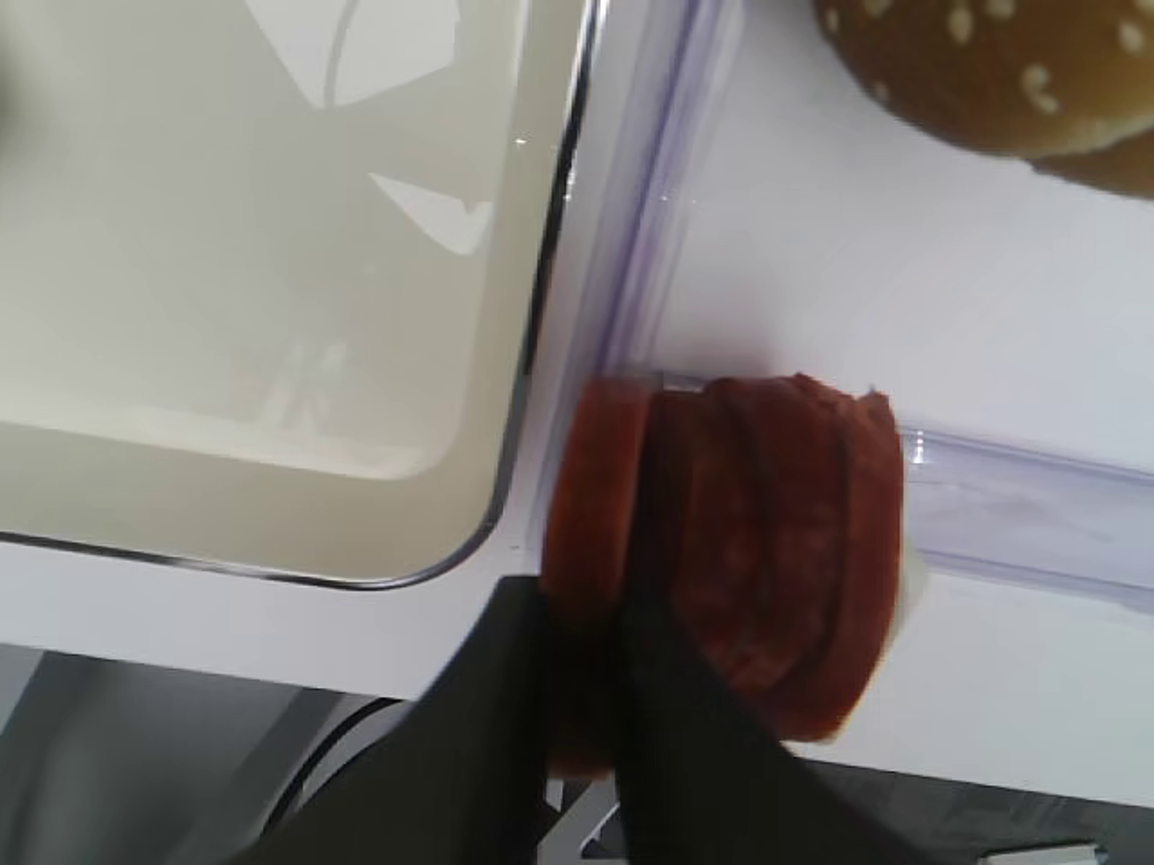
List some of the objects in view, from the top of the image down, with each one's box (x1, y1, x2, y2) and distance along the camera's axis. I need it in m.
- sesame burger bun: [815, 0, 1154, 159], 0.085 m
- beige tray: [0, 0, 591, 586], 0.170 m
- clear plastic tray: [609, 4, 1154, 604], 0.168 m

